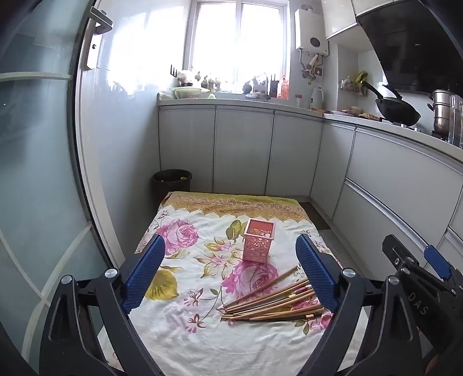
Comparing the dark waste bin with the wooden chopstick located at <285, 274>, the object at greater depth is the dark waste bin.
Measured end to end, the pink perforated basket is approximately 11.8 centimetres.
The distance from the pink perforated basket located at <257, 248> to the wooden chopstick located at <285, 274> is 10.9 centimetres.
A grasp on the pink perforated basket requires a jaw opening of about 7.0 centimetres.
